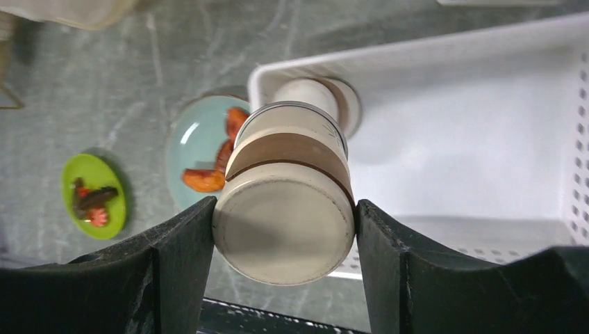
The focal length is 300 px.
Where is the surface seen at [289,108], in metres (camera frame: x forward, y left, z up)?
(0.181, 0.006, 0.034)

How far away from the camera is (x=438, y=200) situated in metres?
0.328

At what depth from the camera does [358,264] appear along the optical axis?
1.029ft

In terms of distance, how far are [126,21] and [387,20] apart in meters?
0.368

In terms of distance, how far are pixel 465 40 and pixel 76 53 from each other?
0.555 metres

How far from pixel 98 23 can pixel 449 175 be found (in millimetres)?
450

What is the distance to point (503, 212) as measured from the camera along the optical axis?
30.7cm

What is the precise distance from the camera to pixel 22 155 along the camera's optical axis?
585 mm

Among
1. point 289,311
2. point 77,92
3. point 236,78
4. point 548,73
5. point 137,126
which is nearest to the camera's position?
point 548,73

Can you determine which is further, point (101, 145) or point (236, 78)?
point (101, 145)

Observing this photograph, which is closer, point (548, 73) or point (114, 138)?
point (548, 73)

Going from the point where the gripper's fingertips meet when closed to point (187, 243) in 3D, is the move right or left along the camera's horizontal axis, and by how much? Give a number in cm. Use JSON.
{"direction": "left", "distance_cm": 3.3}

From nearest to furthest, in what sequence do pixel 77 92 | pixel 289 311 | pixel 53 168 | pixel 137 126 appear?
1. pixel 289 311
2. pixel 137 126
3. pixel 77 92
4. pixel 53 168

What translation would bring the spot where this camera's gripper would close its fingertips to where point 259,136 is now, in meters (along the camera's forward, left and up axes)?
(0.004, 0.015, 0.034)

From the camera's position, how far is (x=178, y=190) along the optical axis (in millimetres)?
445

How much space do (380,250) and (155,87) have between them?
17.28 inches

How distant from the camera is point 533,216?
0.978 feet

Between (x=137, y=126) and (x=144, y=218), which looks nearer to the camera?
(x=137, y=126)

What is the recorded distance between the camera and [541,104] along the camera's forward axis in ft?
0.912

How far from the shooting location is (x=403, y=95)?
32.0cm

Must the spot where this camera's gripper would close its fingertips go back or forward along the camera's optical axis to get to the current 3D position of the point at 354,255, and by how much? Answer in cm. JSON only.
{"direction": "forward", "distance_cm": 17.8}

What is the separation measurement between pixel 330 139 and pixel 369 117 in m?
0.188

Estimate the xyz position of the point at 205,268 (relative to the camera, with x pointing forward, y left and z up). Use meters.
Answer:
(0.121, 0.038, -0.041)

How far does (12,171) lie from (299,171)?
758 mm

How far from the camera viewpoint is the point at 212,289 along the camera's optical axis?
0.475 meters

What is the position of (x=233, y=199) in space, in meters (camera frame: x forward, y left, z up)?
(0.127, 0.028, -0.014)

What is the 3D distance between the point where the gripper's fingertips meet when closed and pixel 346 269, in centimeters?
19.0
